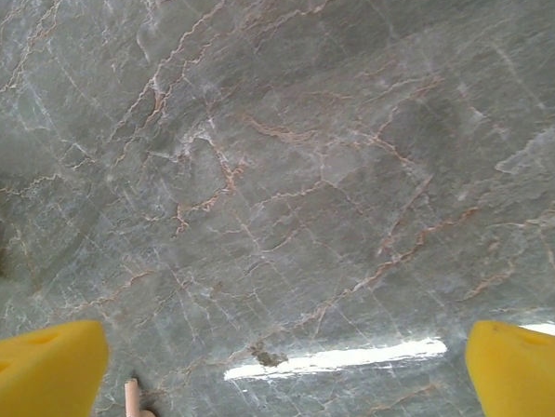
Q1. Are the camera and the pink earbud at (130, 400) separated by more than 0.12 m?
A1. yes

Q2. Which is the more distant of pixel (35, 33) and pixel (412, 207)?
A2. pixel (35, 33)

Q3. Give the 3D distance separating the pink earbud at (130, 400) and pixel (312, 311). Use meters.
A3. 0.114 m

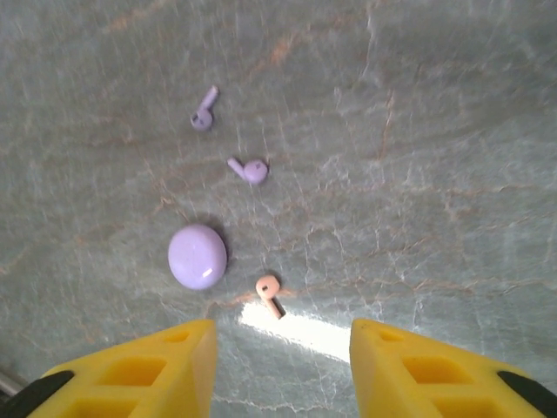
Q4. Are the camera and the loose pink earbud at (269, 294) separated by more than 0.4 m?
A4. no

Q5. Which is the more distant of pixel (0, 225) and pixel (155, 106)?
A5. pixel (0, 225)

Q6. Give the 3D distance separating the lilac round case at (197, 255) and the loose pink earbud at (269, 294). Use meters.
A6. 0.060 m

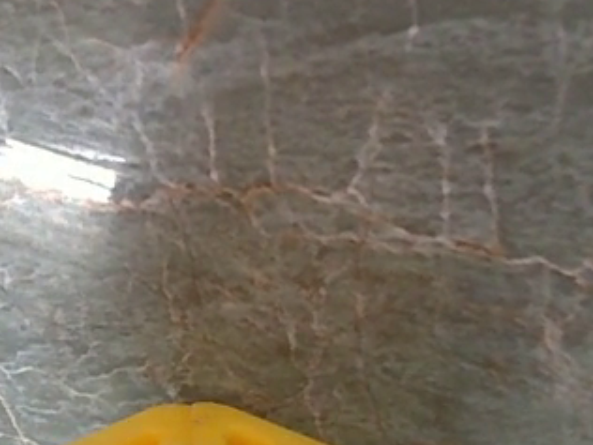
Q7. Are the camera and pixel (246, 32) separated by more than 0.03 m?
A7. yes

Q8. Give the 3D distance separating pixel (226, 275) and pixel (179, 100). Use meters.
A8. 0.021 m

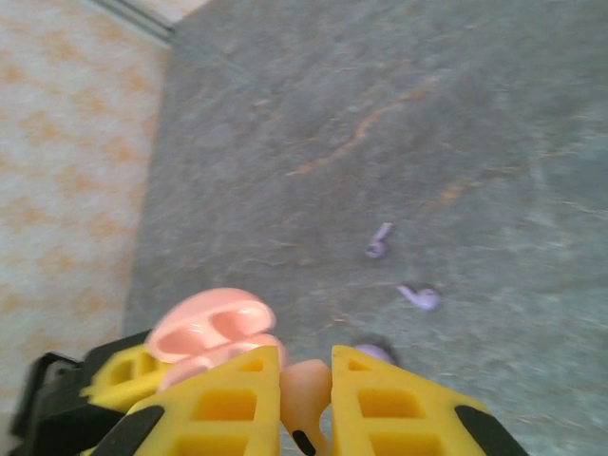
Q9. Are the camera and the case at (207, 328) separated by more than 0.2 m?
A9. no

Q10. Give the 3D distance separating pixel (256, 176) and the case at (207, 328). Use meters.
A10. 0.334 m

